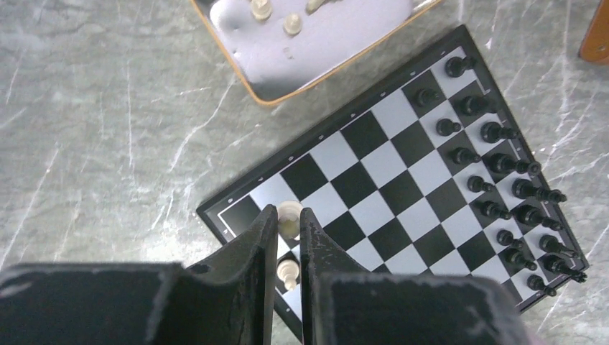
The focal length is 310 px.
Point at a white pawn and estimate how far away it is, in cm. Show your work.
Location: (288, 269)
Opposite edges: (288, 259), (288, 290)
Span in pixels = 290 - 259 = 31 px
Real span ~ 2.9 cm
Depth = focal length * real span / span in pixels = 310 * 2.9 / 31 = 29.0 cm
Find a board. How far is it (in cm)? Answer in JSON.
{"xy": [368, 169], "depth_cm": 27.5}
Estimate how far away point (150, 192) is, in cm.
27.5
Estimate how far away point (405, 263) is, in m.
0.293
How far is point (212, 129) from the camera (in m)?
0.272
